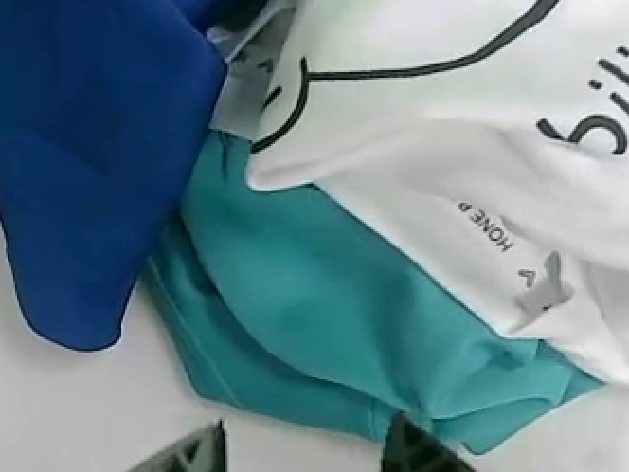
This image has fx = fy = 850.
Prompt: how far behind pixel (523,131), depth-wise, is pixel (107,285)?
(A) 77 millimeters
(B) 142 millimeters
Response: (A)

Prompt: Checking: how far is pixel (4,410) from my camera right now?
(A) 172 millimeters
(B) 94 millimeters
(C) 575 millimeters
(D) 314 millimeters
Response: (D)

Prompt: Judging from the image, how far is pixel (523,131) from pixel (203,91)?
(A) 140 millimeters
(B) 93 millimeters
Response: (B)

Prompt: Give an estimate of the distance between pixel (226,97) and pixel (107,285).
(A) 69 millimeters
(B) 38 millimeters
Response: (A)

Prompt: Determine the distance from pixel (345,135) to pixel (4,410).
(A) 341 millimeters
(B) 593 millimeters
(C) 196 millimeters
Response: (C)

